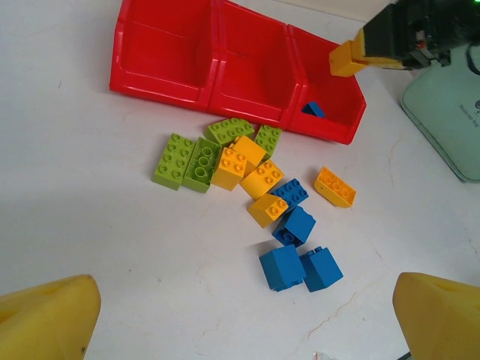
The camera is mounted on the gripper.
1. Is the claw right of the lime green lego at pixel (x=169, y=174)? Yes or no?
Yes
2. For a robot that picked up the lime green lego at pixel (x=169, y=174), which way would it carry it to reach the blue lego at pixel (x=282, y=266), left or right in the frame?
Right
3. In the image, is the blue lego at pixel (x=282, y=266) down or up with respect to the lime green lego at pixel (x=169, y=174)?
Down
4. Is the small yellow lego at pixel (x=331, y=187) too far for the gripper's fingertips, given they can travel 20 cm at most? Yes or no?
Yes
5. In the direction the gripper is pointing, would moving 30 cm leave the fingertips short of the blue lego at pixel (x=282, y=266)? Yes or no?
No
